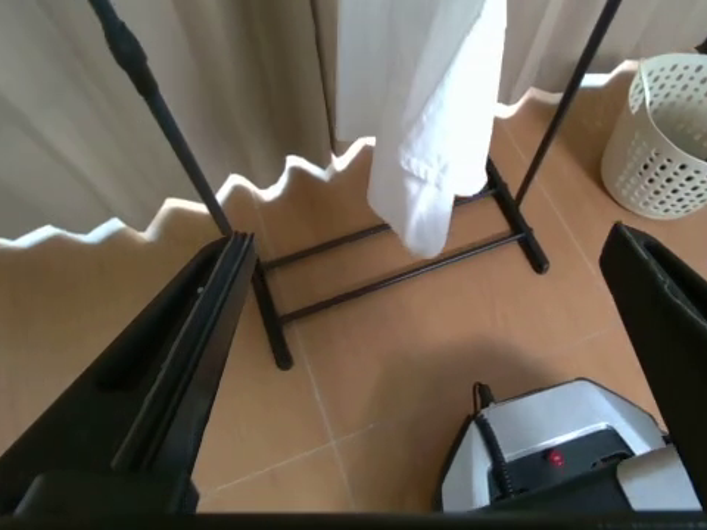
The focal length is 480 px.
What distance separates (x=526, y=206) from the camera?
1.40 metres

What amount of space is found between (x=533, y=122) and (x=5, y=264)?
1.60m

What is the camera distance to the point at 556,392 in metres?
0.94

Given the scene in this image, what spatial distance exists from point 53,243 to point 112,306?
0.27 metres

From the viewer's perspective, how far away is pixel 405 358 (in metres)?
1.22

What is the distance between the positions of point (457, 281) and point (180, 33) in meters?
0.87

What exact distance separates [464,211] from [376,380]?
558 millimetres

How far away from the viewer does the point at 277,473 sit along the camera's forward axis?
1120 millimetres

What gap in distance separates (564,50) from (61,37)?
3.999 feet

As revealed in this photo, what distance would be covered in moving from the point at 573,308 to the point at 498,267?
0.754 feet

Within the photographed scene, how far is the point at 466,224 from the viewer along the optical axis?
1378mm

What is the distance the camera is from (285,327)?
1275 mm

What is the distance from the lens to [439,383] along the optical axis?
3.904 ft

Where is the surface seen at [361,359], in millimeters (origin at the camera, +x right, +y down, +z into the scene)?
(22, 243, 1229)

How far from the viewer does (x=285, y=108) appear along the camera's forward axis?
118.5cm

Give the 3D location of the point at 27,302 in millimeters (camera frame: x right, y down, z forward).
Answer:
(-849, 98, 1310)

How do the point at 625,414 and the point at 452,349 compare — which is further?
the point at 452,349

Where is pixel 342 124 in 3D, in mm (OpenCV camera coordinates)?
(-27, -362, 1234)

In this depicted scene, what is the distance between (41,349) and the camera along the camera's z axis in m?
1.25

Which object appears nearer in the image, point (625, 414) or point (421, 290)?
point (625, 414)
